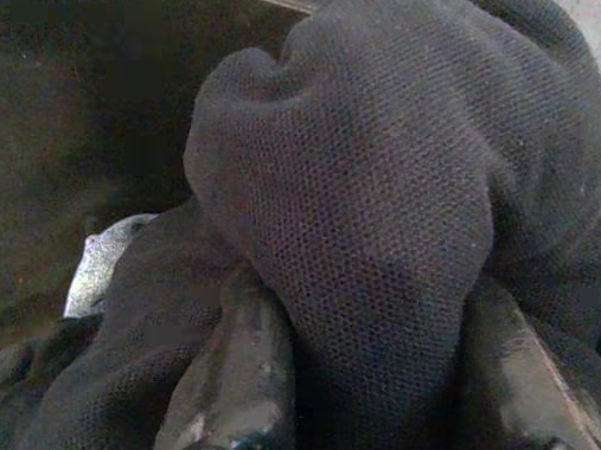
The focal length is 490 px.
Input: What's the distance from my viewpoint to the spot at pixel <474, 334> (metres)?
Output: Roughly 0.067 m.
Input: Straight-line distance, the spot at pixel <468, 162> to the spot at pixel <595, 65> (metres)?
Output: Roughly 0.035 m.
Input: Please give distance of the spot at pixel <474, 334> from the spot at pixel <95, 443>. Report lengths in metres.
Output: Roughly 0.070 m.
Input: If I'm looking through this camera, how far away is the spot at pixel <72, 429> (metres)?
Output: Roughly 0.090 m.
